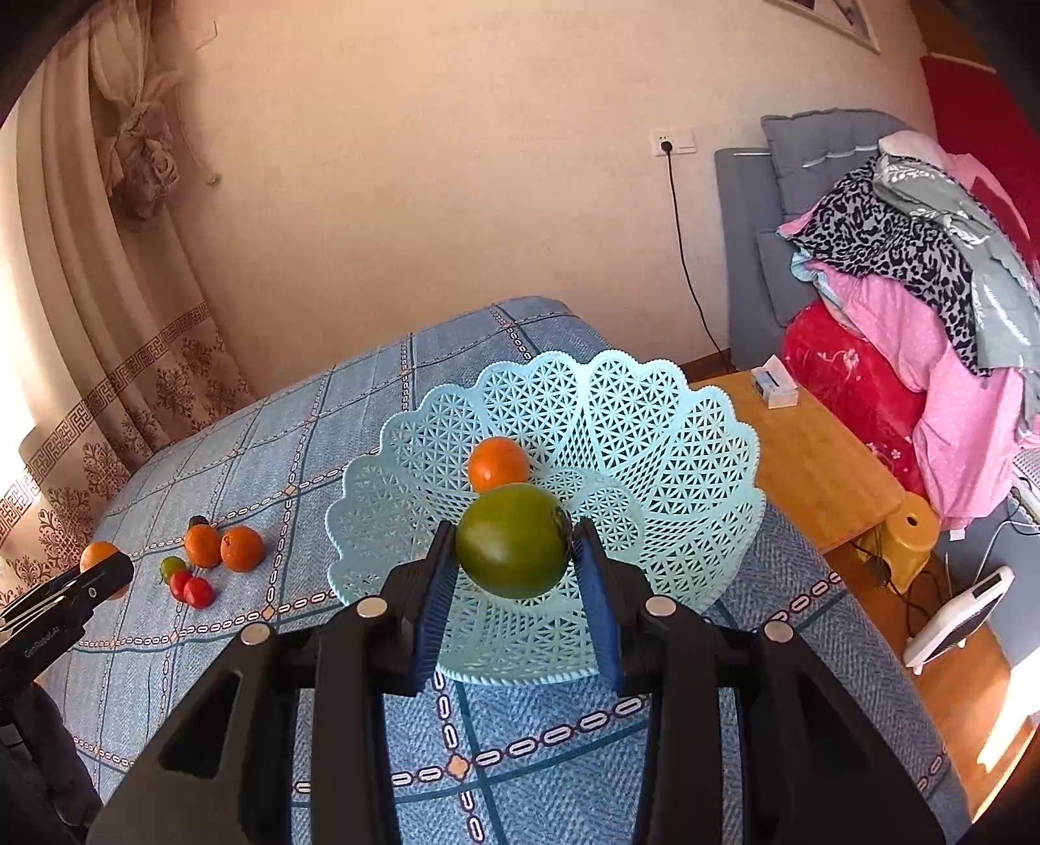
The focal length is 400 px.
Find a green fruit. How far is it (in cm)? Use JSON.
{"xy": [514, 535], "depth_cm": 10.7}
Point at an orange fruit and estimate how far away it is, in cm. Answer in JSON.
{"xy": [500, 461], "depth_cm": 23.3}
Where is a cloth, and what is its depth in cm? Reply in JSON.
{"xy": [268, 465], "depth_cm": 37.0}
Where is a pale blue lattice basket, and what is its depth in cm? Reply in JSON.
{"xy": [641, 453], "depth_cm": 23.7}
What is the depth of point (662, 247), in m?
1.188
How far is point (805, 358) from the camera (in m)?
0.995
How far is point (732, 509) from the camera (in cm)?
15.7
